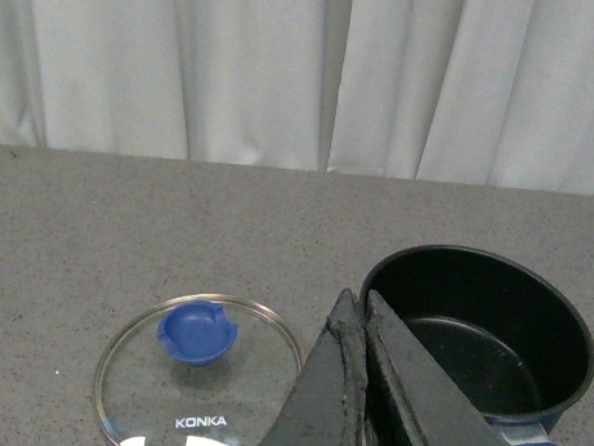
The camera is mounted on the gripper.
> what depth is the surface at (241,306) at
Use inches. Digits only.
19.0
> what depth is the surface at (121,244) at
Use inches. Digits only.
22.0
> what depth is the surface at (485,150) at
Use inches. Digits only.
26.8
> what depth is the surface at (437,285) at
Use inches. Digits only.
18.0
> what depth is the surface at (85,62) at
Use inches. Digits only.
25.6
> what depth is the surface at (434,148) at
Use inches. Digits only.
26.8
